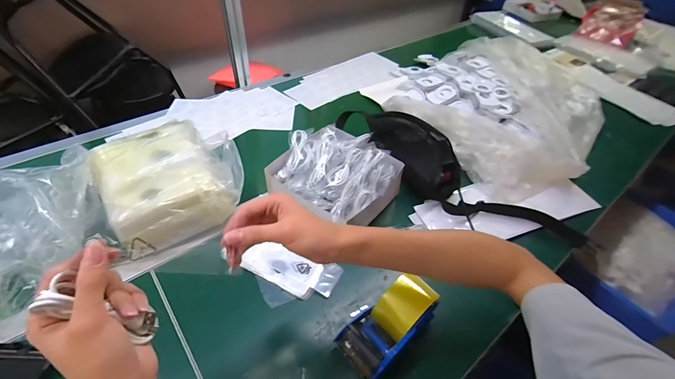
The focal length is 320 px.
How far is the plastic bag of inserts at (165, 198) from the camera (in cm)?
61.5
